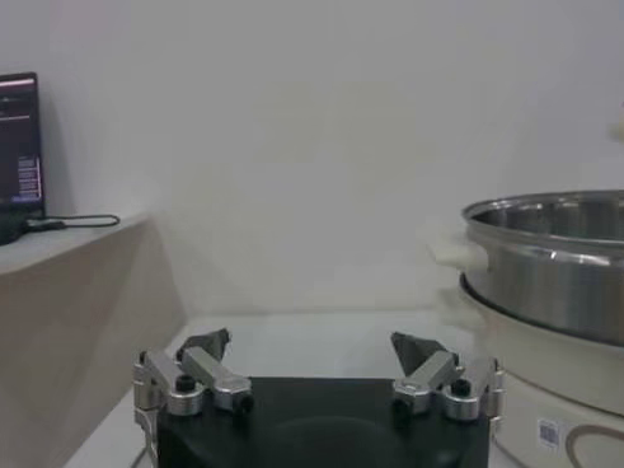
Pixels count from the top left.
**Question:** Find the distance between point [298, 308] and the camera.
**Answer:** 77.7 cm

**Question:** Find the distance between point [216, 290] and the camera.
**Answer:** 79.0 cm

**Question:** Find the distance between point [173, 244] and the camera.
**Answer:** 78.1 cm

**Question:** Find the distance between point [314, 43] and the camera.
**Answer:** 69.8 cm

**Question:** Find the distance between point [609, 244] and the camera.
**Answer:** 29.3 cm

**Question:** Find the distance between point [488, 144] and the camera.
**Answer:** 70.2 cm

